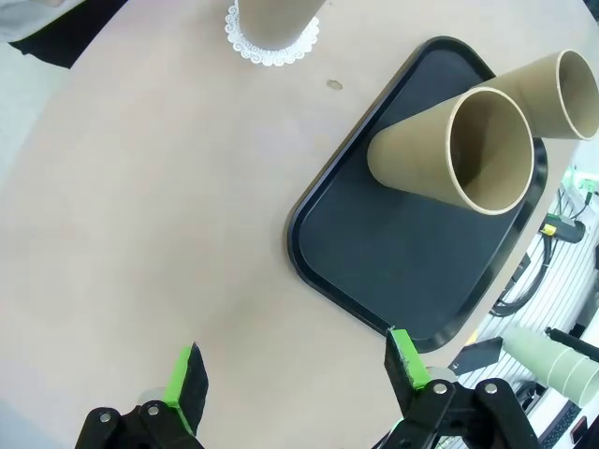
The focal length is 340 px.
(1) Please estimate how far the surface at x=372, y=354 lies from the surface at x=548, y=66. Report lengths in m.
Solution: 0.363 m
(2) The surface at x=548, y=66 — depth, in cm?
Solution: 21.0 cm
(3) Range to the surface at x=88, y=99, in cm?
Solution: 28.2 cm
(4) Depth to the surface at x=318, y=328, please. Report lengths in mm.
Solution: 365 mm
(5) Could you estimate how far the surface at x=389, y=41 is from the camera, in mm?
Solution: 330 mm
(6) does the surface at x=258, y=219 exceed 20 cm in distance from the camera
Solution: yes
